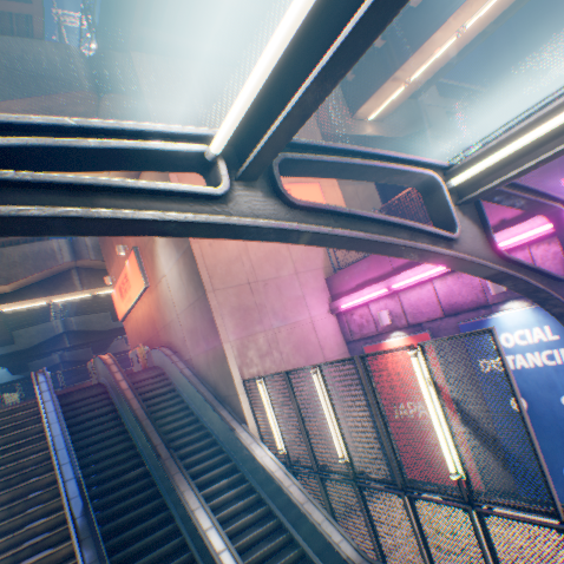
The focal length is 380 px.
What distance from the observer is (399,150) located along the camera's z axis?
20.7m

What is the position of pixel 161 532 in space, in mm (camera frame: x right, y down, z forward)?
(-2691, 5602, 8109)

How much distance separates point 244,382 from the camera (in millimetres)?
10367

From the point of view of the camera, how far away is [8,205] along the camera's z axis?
2193mm

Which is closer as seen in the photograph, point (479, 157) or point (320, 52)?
point (320, 52)

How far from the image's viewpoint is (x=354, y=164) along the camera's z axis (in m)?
3.67

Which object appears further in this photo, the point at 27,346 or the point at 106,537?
the point at 27,346

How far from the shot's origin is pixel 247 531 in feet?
27.0

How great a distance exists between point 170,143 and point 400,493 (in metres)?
6.29

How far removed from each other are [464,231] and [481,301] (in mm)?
4882

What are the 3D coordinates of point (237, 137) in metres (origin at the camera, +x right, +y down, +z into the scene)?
(-0.33, -1.08, 2.97)

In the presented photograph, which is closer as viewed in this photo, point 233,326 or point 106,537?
point 106,537

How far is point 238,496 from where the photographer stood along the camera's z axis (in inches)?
360

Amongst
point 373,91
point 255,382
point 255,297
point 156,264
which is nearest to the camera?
point 255,382

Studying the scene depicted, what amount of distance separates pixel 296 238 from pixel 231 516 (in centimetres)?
809

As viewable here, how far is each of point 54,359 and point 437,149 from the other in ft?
205

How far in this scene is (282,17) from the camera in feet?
37.7

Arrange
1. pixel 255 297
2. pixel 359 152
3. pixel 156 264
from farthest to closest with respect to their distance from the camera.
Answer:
pixel 156 264 → pixel 255 297 → pixel 359 152

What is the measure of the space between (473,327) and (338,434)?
421 cm

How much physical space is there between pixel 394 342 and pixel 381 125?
1166 cm

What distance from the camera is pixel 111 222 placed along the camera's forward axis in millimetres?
2420

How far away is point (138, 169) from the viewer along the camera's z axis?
2822mm

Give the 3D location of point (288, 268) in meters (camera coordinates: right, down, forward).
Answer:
(0.23, -0.40, 12.46)
